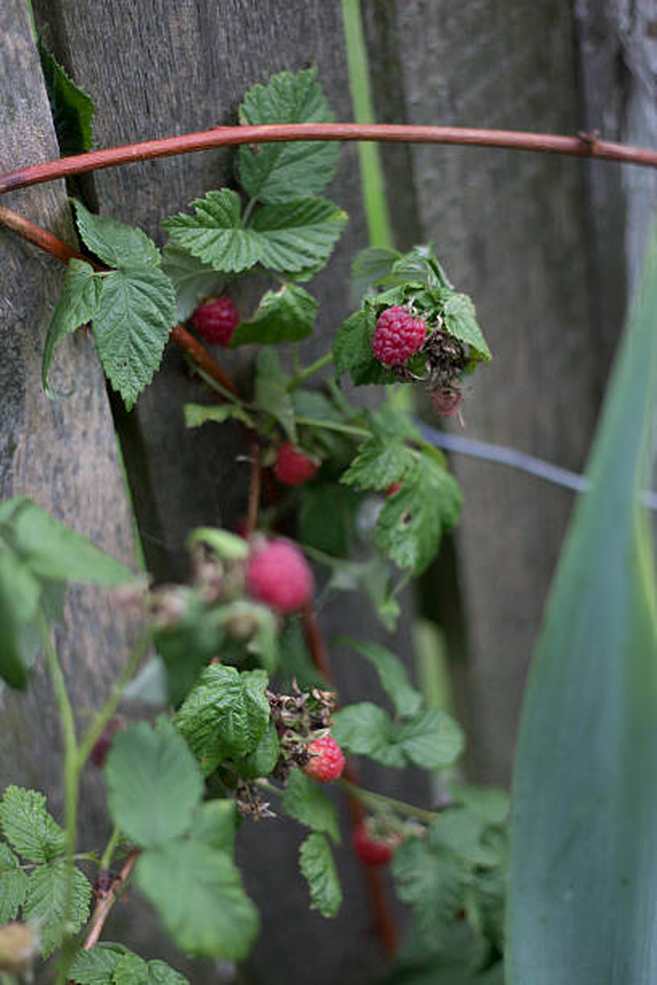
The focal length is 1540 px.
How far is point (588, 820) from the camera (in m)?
0.451
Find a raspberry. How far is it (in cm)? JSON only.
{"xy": [279, 576], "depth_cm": 40.8}
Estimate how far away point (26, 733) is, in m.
0.580
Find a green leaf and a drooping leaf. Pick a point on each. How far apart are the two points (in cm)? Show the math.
Green leaf: pixel (134, 327), depth ≈ 49.7 cm
Drooping leaf: pixel (70, 314), depth ≈ 49.3 cm
Difference across the image ≈ 2.0 cm
Depth difference = 49.7 - 49.3 = 0.4 cm
Distance = √(difference across the image² + depth difference²) = √(2.0² + 0.4²) = 2.0 cm
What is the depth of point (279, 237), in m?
0.544
